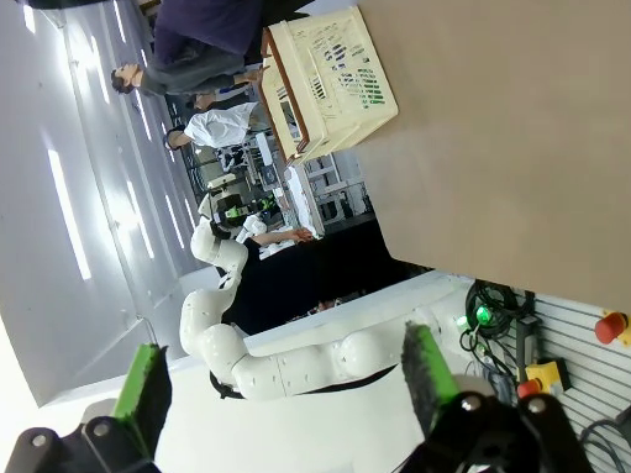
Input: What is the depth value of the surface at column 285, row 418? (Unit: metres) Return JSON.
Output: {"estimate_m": 2.0}
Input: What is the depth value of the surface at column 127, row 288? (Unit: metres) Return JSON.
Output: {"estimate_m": 3.9}
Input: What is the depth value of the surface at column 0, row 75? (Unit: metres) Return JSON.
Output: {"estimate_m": 2.3}
